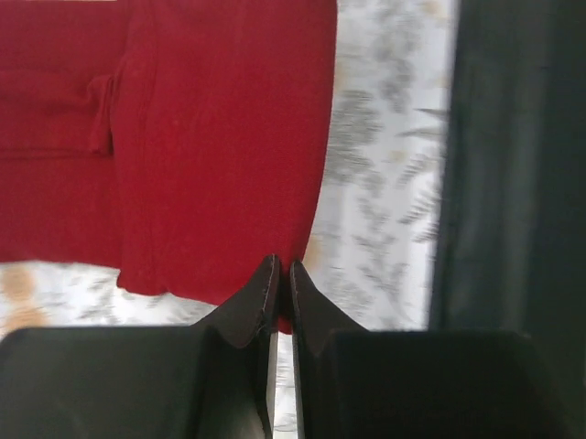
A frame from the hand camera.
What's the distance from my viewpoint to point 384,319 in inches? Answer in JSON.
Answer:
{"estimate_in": 11.7}
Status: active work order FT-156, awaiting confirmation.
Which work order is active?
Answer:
FT-156
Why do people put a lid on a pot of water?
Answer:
A lid traps heat and steam, so the water boils sooner.
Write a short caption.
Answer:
A black gripper pinches the edge of a red cloth on a patterned surface.
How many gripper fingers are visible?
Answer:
Two fingers
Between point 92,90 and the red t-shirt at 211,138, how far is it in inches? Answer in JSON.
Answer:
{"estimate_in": 4.5}
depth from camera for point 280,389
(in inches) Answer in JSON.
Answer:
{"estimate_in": 11.8}
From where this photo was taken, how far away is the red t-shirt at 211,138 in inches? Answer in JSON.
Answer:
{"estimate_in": 10.0}
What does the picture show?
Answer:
Two dark gripper fingers meet at the corner of a piece of red fabric lying on a white surface with a leafy print, with something dark along the right side.
